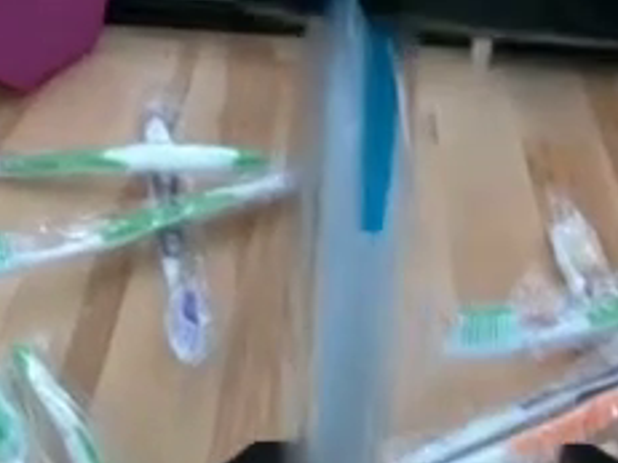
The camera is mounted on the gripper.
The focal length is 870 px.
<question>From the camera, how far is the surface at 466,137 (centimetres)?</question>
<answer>That's 46.0 centimetres.</answer>
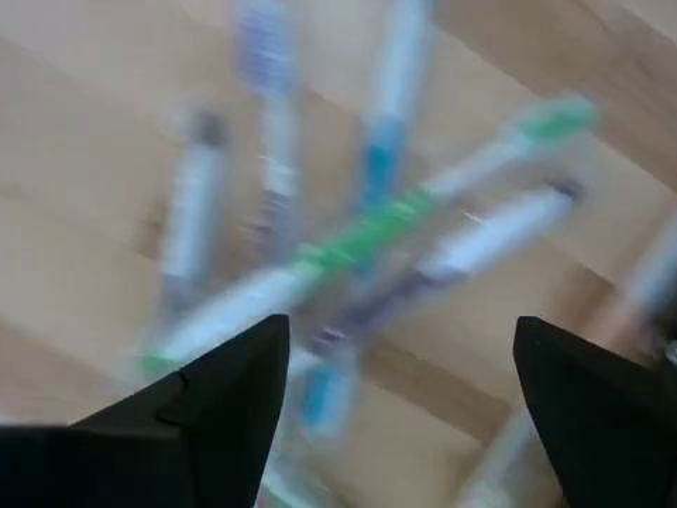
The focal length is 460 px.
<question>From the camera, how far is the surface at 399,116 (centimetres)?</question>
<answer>That's 17.2 centimetres.</answer>
